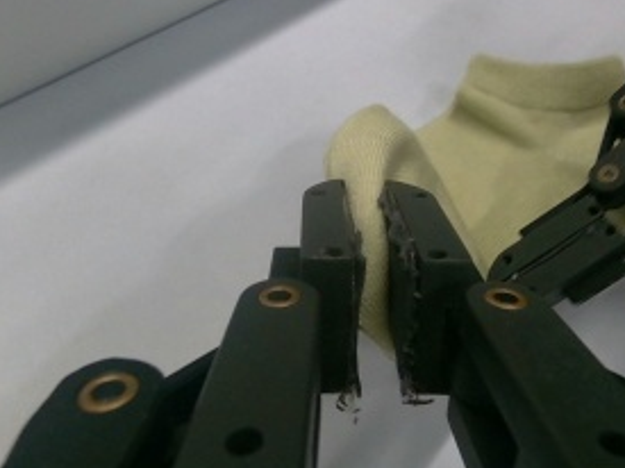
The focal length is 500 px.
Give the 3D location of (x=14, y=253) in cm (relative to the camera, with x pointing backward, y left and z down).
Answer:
(-15.4, 9.1, 0.6)

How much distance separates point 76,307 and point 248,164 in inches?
2.91

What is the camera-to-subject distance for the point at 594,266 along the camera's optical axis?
0.134 metres

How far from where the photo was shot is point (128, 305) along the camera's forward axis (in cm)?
14.9

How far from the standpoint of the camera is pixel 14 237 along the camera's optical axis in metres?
0.156

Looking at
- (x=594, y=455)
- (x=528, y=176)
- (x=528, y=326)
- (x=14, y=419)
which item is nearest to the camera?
(x=594, y=455)

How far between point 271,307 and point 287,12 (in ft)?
0.620

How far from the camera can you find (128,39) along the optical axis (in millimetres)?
195

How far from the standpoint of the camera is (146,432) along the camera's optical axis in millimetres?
56

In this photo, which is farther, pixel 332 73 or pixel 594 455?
pixel 332 73

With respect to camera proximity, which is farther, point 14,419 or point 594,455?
point 14,419

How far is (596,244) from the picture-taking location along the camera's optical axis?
0.436 feet

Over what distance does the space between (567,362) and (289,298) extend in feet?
0.129

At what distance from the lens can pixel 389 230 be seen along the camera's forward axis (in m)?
0.096

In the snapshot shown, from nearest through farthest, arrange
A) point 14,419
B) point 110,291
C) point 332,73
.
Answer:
point 14,419 → point 110,291 → point 332,73

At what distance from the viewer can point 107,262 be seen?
156 mm

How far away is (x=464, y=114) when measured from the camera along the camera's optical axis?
199 mm

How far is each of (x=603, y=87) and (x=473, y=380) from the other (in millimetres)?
174

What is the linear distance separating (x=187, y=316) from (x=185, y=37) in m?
0.124

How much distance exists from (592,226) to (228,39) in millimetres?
159

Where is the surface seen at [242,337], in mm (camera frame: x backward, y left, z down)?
(-67, 9, 14)

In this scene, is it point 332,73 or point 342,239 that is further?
point 332,73

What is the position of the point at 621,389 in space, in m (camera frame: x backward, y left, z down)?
(-0.056, -0.036, 0.018)
